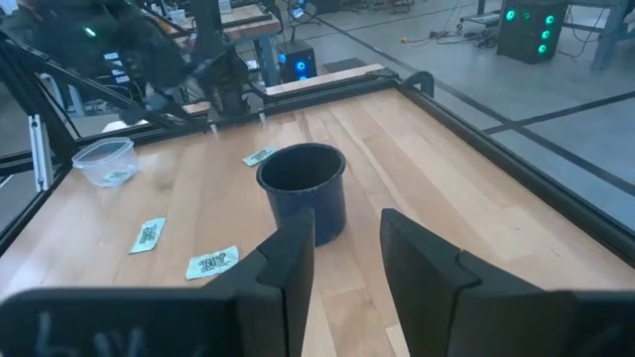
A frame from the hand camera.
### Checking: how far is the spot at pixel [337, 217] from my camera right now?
374 millimeters

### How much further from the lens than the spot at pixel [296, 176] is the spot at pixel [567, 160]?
1428 millimeters

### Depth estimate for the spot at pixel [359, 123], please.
628 millimeters

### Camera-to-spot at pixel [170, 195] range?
514 millimeters

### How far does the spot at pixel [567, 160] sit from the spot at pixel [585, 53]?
2068 millimeters

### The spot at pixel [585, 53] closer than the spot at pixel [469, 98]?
No

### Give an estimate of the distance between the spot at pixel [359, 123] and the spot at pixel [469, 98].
2446 millimeters

